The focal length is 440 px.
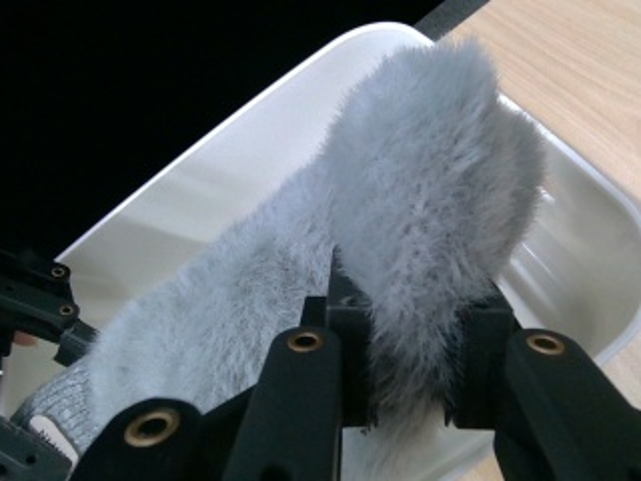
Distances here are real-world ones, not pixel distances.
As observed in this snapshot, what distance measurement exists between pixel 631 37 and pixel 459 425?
0.300m

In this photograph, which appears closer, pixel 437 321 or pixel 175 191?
pixel 437 321

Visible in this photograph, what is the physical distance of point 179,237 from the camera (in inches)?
11.08

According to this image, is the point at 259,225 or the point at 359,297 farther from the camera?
the point at 259,225

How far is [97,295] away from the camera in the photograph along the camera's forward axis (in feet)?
0.940

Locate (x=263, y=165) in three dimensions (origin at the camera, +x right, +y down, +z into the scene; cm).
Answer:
(-3.4, -4.6, 26.9)

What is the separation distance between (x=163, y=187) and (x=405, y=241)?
0.209 m

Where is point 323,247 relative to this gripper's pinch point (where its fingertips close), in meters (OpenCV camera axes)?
(-0.017, -0.005, 0.014)

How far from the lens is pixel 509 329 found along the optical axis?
0.074m

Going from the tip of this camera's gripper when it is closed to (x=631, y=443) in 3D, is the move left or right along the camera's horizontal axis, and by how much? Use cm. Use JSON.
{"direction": "right", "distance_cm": 1.7}

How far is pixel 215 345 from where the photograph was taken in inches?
4.86

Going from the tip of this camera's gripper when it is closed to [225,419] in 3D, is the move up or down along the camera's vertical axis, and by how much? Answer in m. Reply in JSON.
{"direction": "down", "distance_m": 0.020}

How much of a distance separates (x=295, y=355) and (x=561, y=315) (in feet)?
0.630

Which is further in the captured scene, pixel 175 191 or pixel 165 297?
pixel 175 191

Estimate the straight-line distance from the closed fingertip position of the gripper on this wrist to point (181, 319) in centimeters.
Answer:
7.3

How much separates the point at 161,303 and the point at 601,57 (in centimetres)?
29.5

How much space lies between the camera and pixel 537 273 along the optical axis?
22.6 centimetres

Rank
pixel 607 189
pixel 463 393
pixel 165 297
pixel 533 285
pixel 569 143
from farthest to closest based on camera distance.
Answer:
pixel 569 143 → pixel 533 285 → pixel 165 297 → pixel 607 189 → pixel 463 393

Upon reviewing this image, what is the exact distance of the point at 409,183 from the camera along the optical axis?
82mm

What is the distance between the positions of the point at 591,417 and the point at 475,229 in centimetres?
3.9

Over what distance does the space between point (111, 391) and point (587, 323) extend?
0.209 m

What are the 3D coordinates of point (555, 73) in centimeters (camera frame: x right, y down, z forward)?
(15.6, -11.1, 27.5)

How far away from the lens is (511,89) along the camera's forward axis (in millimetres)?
286

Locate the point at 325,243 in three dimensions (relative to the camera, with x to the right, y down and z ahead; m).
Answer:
(0.002, 0.001, 0.125)

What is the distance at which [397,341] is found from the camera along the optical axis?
0.077 metres

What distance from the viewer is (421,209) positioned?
3.14 inches

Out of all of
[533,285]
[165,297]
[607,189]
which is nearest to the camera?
[607,189]
